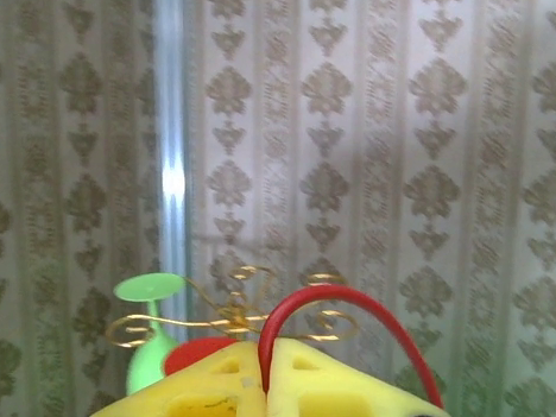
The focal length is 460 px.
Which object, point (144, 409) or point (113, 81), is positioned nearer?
point (144, 409)

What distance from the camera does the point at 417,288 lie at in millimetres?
636

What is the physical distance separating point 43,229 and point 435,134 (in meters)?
0.476

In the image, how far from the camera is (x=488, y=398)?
2.073ft

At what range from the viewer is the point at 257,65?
2.118ft

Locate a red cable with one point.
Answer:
(354, 297)

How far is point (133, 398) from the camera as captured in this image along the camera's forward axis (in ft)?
0.234

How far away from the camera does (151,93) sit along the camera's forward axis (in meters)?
0.636

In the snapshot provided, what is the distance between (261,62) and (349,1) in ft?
0.460

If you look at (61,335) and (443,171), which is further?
(443,171)

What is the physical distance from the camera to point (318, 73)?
2.048 ft

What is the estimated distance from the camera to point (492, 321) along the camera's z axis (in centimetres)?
61.5

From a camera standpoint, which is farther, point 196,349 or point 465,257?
point 465,257

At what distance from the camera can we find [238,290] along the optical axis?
71.2 cm

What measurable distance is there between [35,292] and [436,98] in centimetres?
51.7

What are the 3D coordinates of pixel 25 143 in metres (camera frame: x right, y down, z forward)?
(-0.244, -0.063, 0.434)

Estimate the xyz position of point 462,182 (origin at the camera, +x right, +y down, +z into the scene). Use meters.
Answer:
(0.235, -0.033, 0.597)

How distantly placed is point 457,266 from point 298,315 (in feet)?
0.765
